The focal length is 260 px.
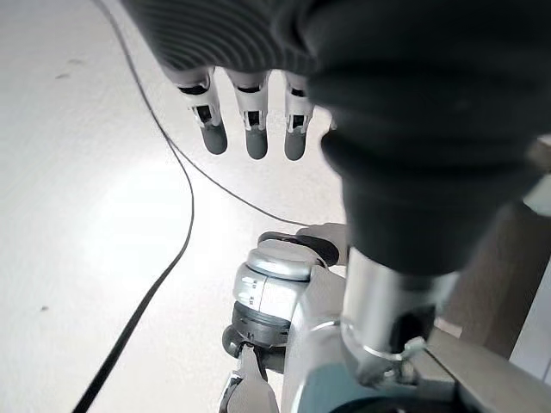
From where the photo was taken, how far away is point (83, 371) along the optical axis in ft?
2.059

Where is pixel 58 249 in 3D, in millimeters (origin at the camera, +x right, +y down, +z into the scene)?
(-497, 52, 612)

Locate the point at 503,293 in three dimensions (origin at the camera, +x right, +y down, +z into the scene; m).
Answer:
(0.578, 0.168, 0.663)

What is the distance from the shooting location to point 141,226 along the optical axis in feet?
2.031

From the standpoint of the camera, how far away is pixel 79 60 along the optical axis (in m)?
0.599

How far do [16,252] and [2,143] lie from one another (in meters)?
0.253

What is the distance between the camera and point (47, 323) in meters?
0.626

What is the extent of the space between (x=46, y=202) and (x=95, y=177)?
126mm

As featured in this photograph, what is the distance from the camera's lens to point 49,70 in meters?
0.600

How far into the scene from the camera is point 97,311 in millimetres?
618

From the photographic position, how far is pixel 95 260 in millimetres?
614

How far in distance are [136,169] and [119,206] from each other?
0.095 m

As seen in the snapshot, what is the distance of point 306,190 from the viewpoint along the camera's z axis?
26.12 inches

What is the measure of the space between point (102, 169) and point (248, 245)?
0.377m

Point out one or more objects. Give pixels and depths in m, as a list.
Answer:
- pale floor (95, 215): 0.613 m
